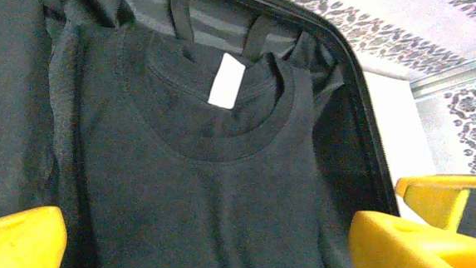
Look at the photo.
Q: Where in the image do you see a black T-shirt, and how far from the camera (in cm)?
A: (193, 187), 25.8 cm
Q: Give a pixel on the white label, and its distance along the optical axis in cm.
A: (226, 82), 29.5 cm
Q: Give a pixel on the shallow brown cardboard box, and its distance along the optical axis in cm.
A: Not in the image
